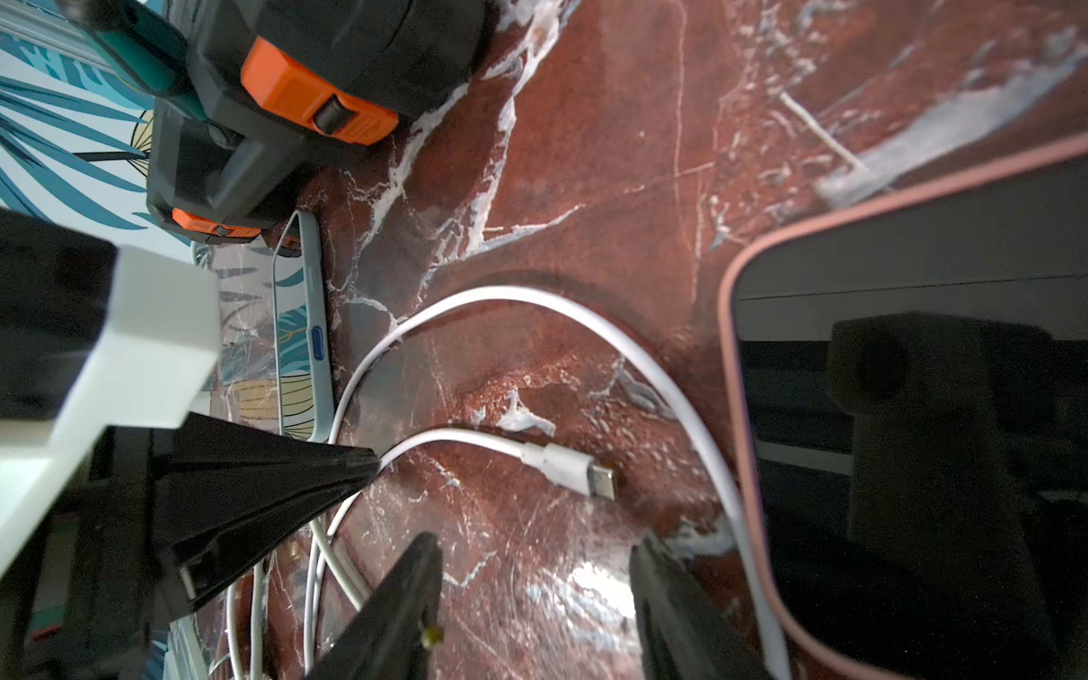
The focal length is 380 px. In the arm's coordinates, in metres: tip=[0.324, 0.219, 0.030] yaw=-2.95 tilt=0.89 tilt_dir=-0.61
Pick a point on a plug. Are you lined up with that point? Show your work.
Plug: at (581, 467)
Where the gripper would land if lowered vertically: (584, 529)
Offset right in the image ≈ 0.001 m
Offset up in the image ≈ 0.017 m
Image right, in the arm's axes = (cos(yaw), sin(yaw)) = (cos(-2.95), sin(-2.95)) = (-0.982, -0.190)
Image up, in the arm's axes = (-sin(yaw), cos(yaw)) = (0.190, -0.982)
Move = offset right * image right + offset up * image up = 0.001 * (-0.982, -0.190) + 0.017 * (0.190, -0.982) = (0.002, -0.017) m
New position = tip + move = (0.324, 0.219) + (0.002, -0.017) = (0.326, 0.202) m
Distance to move = sqrt(0.002^2 + (-0.017)^2) = 0.017 m
Lined up (within 0.02 m)? 0.017 < 0.02, so yes
